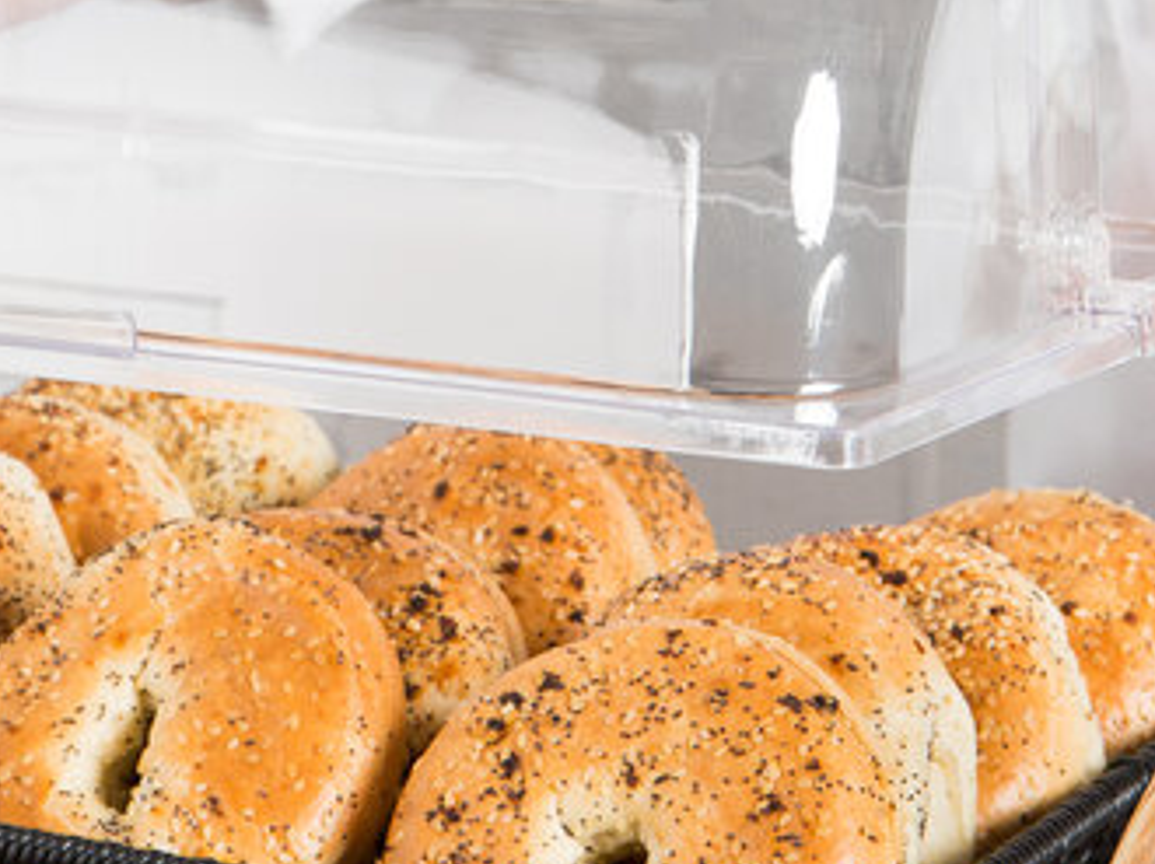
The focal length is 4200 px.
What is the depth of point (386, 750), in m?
1.020
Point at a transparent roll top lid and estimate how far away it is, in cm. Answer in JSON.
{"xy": [313, 113], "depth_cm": 110.9}
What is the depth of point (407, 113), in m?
1.104
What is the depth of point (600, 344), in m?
1.026
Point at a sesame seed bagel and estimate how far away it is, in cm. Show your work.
Position in the image: (659, 795)
Opposite edges: (407, 785), (894, 806)
Apparent size = √((894 − 407)² + (806 − 785)²) = 487 px
True size ≈ 11.2 cm
Depth = focal length × true size ÷ apparent size = 4200 × 11.2 ÷ 487 = 96.6 cm
